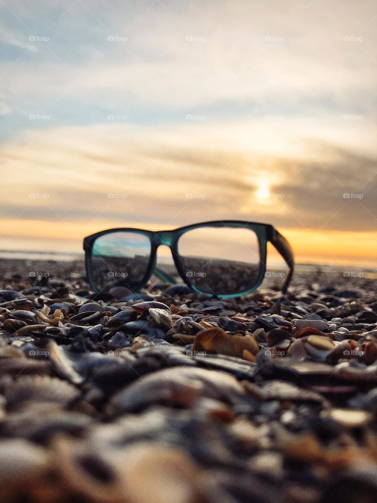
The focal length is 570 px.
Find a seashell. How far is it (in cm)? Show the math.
Position in the image: (176, 389)
Opposite edges: (110, 399), (237, 382)
Size in pixels = √((237 - 110)² + (399 - 382)²) = 128 px
Real size ≈ 4.7 cm
Depth = focal length · real size / size in pixels = 570 · 4.7 / 128 = 20.9 cm
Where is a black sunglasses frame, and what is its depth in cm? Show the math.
Position in the image: (180, 264)
Opposite edges: (85, 252), (291, 250)
Size in pixels = √((291 - 85)² + (252 - 250)²) = 206 px
Real size ≈ 16.0 cm
Depth = focal length · real size / size in pixels = 570 · 16.0 / 206 = 44.3 cm
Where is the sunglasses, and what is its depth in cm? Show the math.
Position in the image: (191, 255)
Opposite edges: (85, 259), (292, 255)
Size in pixels = √((292 - 85)² + (259 - 255)²) = 207 px
Real size ≈ 16.0 cm
Depth = focal length · real size / size in pixels = 570 · 16.0 / 207 = 44.1 cm
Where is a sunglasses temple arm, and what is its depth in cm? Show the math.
Position in the image: (284, 254)
Opposite edges: (275, 229), (286, 292)
Size in pixels = √((286 - 275)² + (292 - 229)²) = 64 px
Real size ≈ 4.9 cm
Depth = focal length · real size / size in pixels = 570 · 4.9 / 64 = 43.6 cm
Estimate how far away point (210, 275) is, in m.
0.43
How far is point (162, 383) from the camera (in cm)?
20.9
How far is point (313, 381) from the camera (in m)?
0.22
